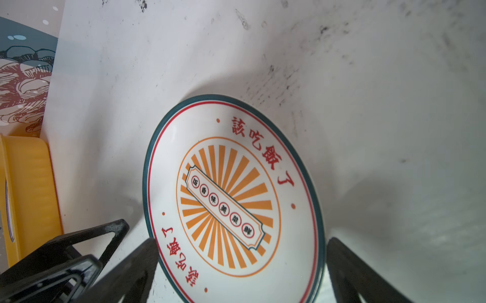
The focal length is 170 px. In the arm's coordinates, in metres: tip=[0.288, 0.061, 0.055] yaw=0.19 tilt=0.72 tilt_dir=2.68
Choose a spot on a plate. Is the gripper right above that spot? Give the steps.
Plate: pixel (233, 218)
Where the gripper would land: (266, 222)
Gap right in the picture ≈ -0.028 m
Gap up in the picture ≈ -0.004 m
Picture right, in the arm's axes = (cos(yaw), sin(yaw)) = (cos(0.19), sin(0.19)) = (0.982, 0.189)
Picture up, in the arm's axes = (-sin(yaw), cos(yaw)) = (-0.189, 0.982)
Move = gap right · picture right + gap up · picture up = -0.028 · (0.982, 0.189) + (-0.004) · (-0.189, 0.982) = (-0.027, -0.009) m
Target = tip + move = (0.288, 0.061) + (-0.027, -0.009) = (0.261, 0.052) m
Length of the move = √((-0.027)² + (-0.009)²) = 0.028 m
Lined up (within 0.02 m)? 0.028 ≥ 0.02, so no
